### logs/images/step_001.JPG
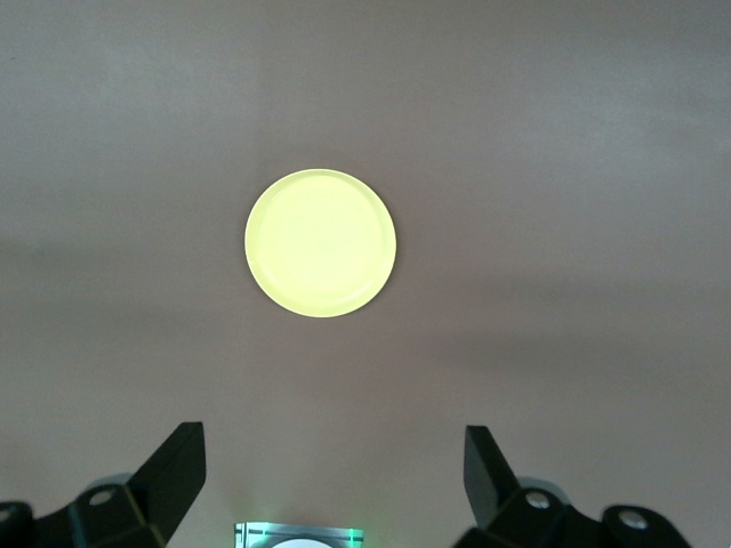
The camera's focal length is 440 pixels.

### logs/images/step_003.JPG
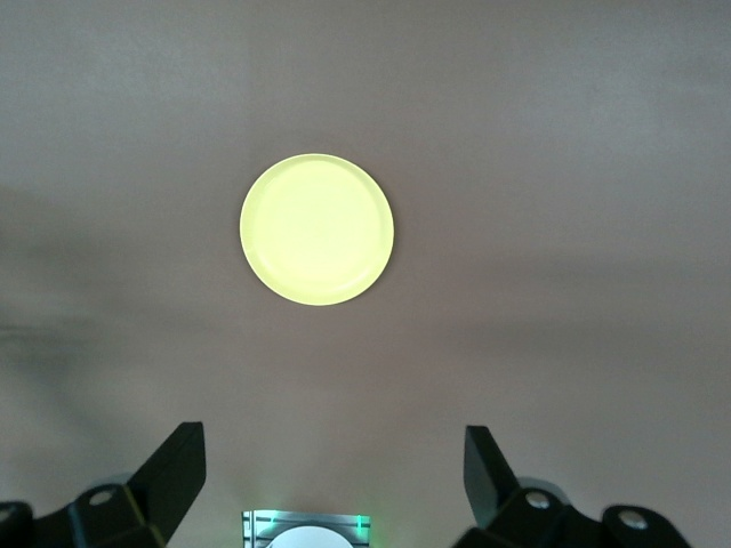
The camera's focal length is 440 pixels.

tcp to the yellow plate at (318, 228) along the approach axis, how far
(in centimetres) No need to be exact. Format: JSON {"value_cm": 39}
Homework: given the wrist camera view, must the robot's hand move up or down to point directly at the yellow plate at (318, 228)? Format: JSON {"value": "up"}
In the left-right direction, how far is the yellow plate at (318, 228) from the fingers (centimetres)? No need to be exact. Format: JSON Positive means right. {"right_cm": -5}
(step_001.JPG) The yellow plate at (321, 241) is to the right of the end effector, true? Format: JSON {"value": false}
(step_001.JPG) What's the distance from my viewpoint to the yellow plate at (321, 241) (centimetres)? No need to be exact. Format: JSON {"value_cm": 55}
